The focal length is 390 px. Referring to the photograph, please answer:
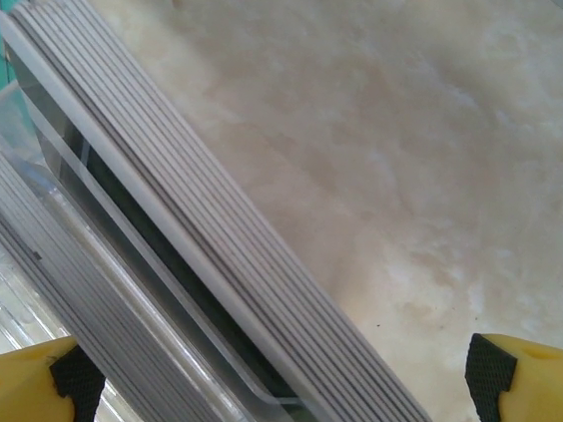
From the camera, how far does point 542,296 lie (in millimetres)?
181

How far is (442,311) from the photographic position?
0.177 m

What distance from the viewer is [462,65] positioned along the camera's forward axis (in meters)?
0.184

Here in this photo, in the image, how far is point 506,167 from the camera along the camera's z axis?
0.183m

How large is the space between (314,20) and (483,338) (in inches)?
6.01

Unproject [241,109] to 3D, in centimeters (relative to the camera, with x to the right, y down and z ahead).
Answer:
(-1.8, -4.6, 17.5)

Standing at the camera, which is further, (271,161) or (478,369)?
(271,161)

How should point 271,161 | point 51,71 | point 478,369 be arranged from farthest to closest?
point 271,161 > point 478,369 > point 51,71

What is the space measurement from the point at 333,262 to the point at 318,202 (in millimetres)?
28

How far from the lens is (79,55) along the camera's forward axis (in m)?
0.063

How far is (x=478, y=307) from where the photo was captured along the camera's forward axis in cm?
17.8

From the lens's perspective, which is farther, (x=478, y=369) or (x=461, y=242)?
(x=461, y=242)

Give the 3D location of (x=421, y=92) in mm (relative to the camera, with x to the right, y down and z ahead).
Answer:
(66, -56, 182)

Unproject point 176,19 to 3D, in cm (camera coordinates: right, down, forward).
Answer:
(-4.8, -8.7, 17.5)

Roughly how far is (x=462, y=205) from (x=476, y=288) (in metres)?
0.039

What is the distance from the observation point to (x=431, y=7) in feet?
0.607

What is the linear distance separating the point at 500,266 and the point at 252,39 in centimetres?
15.5

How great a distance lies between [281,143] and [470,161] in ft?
0.293

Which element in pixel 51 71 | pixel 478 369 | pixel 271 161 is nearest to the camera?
pixel 51 71

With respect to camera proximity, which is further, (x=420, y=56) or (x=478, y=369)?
(x=420, y=56)

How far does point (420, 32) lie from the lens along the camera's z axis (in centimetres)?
18.4

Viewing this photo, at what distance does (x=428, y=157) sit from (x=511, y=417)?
0.409ft

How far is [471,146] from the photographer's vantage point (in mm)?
182
